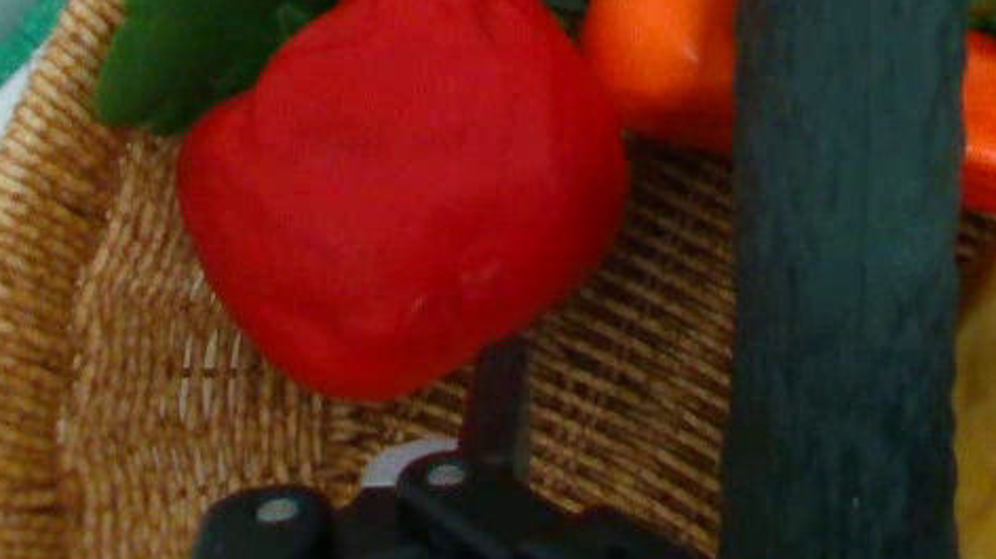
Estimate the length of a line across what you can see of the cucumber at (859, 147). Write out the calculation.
Physical span ~ 3.6 cm
Edges: (734, 145), (962, 150)
Span in the image = sqrt((962 - 734)**2 + (150 - 145)**2) = 228 px
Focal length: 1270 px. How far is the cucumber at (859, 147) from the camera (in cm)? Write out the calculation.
Distance from the camera = focal length * physical span / span in the image = 1270 * 3.6 / 228 = 20.1 cm
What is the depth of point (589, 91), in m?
0.223
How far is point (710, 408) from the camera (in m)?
0.270
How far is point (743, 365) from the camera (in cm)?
20.0
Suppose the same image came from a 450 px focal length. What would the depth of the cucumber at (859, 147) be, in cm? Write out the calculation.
Distance from the camera = focal length * physical span / span in the image = 450 * 3.6 / 228 = 7.1 cm
